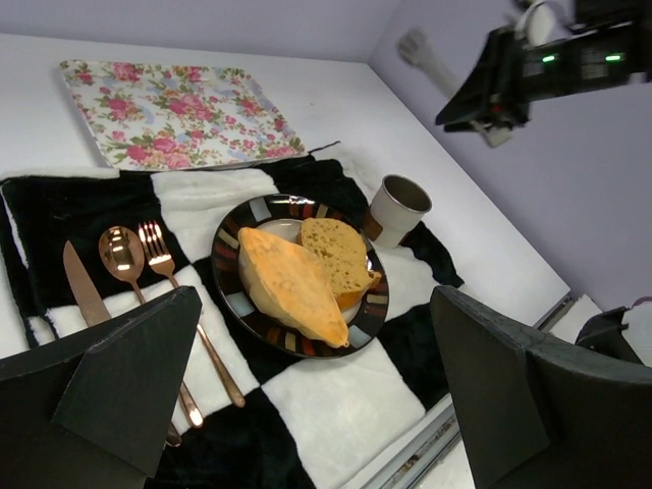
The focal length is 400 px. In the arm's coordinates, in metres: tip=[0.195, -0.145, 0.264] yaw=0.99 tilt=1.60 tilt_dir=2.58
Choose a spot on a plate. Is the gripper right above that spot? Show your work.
Plate: pixel (232, 248)
Where the gripper would land: (193, 453)
Offset right in the picture ≈ -0.004 m
Offset up in the picture ≈ 0.207 m
Picture right, in the arm's axes = (cos(yaw), sin(yaw)) = (cos(0.99), sin(0.99)) = (0.549, 0.836)
Picture up, in the arm's axes = (-sin(yaw), cos(yaw)) = (-0.836, 0.549)
Move = offset right * picture right + offset up * picture up = -0.004 * (0.549, 0.836) + 0.207 * (-0.836, 0.549) = (-0.175, 0.110) m
New position = tip + move = (0.195, -0.145) + (-0.175, 0.110) = (0.020, -0.035) m
Length of the move = sqrt((-0.175)^2 + 0.110^2) = 0.207 m
Lined up (within 0.02 m)? 0.207 >= 0.02, so no
